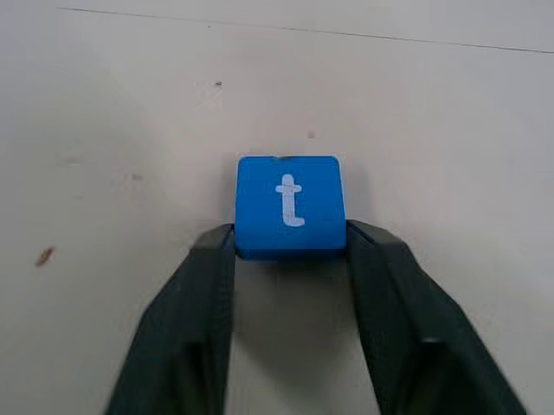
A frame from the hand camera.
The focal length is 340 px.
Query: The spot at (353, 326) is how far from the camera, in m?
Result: Approx. 0.099 m.
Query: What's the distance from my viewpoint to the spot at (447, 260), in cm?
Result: Approx. 10.6 cm.
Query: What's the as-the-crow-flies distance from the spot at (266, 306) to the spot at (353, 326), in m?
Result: Approx. 0.026 m.
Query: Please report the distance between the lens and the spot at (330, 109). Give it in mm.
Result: Approx. 139 mm.
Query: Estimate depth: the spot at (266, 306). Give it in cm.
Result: Approx. 10.3 cm.
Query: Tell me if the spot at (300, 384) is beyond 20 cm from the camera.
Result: No.
